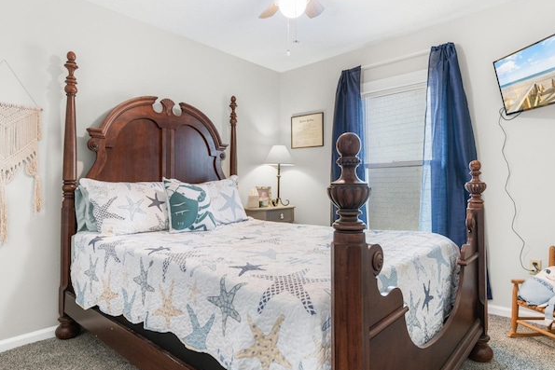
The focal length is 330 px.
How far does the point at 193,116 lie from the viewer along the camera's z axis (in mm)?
3167

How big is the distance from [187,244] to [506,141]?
2.59m

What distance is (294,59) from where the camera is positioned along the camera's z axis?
3857mm

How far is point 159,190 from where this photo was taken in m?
2.55

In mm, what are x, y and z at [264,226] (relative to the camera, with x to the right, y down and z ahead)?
(-104, 326, 2665)

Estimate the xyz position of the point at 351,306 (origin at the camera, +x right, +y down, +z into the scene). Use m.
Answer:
(0.21, 0.34, 0.94)

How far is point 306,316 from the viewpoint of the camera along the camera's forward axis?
990 millimetres

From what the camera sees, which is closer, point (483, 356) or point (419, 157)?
point (483, 356)

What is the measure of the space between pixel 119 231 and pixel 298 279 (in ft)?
4.77

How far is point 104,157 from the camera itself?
2.53 m

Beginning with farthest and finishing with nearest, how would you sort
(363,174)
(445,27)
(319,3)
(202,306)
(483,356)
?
1. (363,174)
2. (445,27)
3. (319,3)
4. (483,356)
5. (202,306)

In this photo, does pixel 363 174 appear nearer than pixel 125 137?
No

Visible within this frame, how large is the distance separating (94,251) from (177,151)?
123 cm

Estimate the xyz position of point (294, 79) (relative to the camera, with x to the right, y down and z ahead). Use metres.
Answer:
(0.21, -1.32, 4.16)

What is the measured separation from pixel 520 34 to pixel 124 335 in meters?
3.47

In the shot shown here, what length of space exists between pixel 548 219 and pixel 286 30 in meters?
2.67

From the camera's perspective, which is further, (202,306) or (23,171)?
(23,171)

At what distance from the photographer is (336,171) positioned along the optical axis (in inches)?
142

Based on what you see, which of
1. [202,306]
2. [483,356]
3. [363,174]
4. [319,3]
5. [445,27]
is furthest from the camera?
[363,174]

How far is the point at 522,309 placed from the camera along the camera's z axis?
8.64 ft

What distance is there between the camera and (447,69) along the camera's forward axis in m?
2.91

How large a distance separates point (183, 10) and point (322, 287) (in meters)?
2.60

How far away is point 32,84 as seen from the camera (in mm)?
2298
